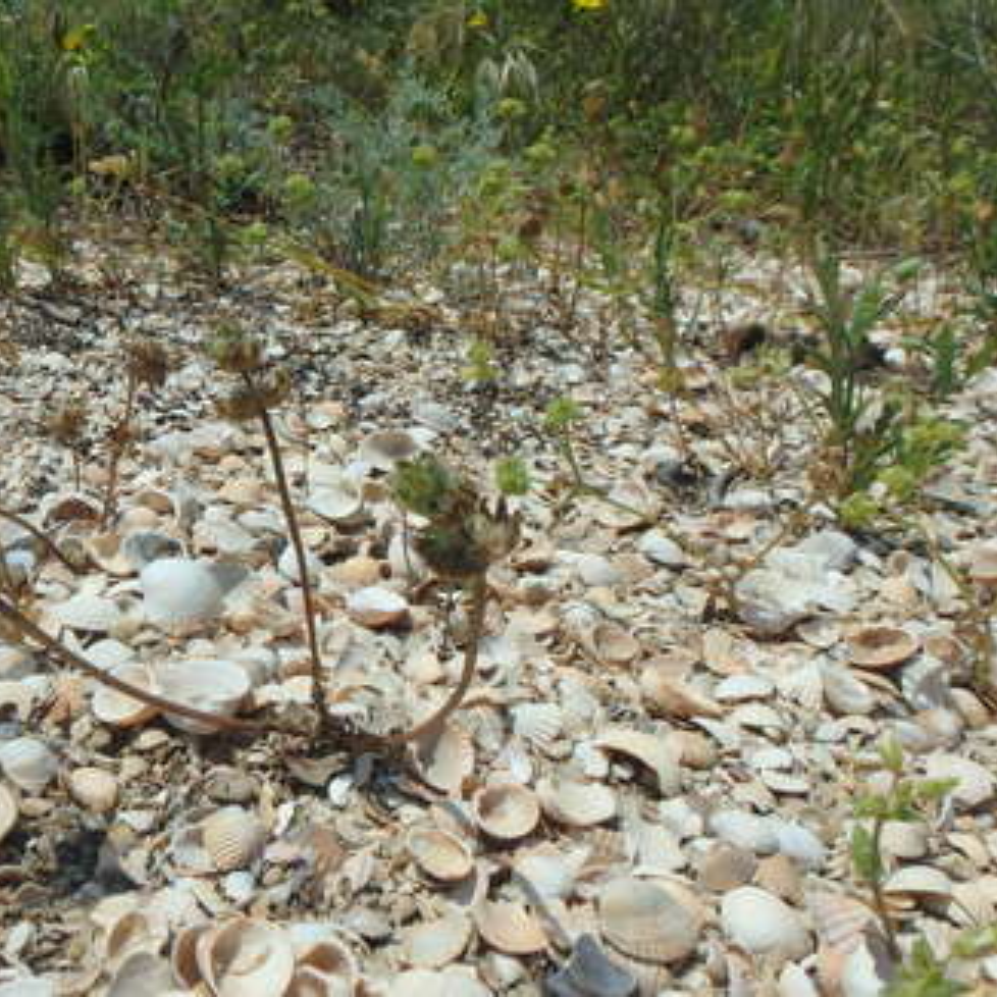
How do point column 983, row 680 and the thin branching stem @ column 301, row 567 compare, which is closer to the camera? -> The thin branching stem @ column 301, row 567 is nearer the lens.
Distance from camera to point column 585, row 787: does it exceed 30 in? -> no
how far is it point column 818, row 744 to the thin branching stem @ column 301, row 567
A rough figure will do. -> Straight line: 15 cm.
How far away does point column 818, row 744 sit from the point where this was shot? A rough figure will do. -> Its depth is about 37 cm.
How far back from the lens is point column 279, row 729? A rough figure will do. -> 35 cm.
